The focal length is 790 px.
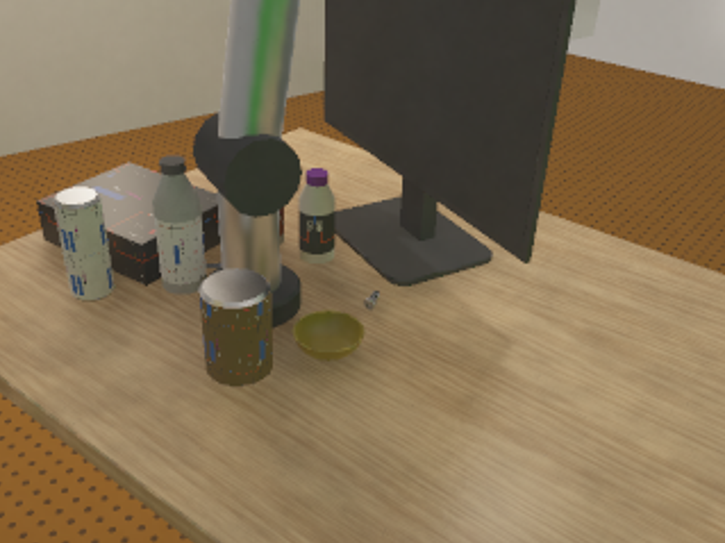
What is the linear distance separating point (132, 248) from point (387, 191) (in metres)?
0.446

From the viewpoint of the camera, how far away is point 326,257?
3.543 ft

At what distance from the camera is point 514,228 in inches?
35.99

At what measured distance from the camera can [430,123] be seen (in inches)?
39.94

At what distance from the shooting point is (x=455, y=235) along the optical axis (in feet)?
3.753

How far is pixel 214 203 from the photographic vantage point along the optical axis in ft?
3.573

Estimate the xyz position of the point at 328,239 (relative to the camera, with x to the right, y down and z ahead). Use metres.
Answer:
(-0.046, -0.044, 1.067)

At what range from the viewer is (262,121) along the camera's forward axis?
2.740ft

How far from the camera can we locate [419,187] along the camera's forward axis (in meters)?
1.075

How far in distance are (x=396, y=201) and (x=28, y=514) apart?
126.2cm

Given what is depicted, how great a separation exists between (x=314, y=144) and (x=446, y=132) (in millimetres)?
494

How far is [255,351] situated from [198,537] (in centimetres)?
20.6

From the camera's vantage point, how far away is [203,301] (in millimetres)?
807

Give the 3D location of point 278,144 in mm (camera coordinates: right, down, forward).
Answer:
(-89, -135, 840)
